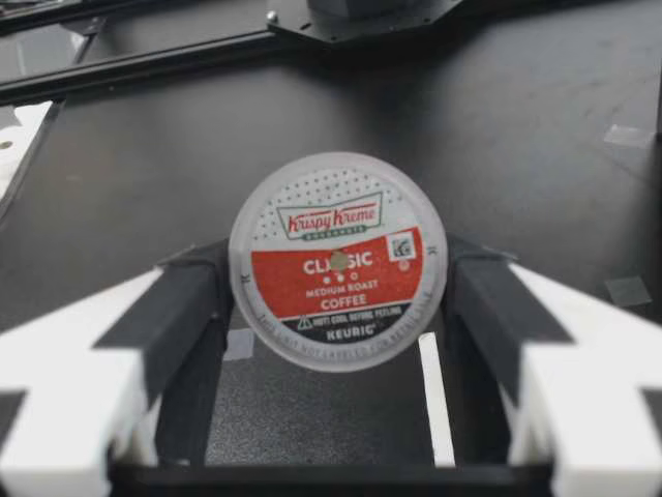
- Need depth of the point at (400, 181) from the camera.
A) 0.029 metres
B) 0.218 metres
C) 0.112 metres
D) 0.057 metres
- C
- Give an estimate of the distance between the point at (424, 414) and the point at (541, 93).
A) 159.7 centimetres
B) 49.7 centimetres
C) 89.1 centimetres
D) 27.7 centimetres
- D
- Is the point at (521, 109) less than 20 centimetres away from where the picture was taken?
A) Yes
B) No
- B
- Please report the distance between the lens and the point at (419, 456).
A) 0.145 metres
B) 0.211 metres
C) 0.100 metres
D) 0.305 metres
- D
